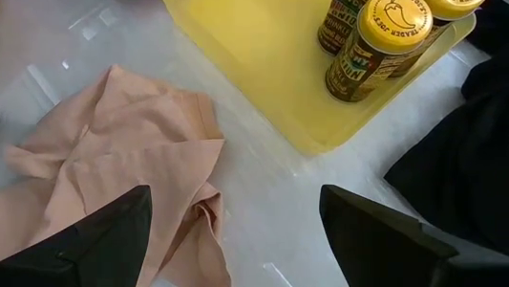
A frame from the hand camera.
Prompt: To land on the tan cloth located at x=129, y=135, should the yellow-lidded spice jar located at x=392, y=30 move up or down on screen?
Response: Down.

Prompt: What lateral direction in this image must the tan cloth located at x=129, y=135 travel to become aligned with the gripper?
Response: Right.

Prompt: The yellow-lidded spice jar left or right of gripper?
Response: Right.

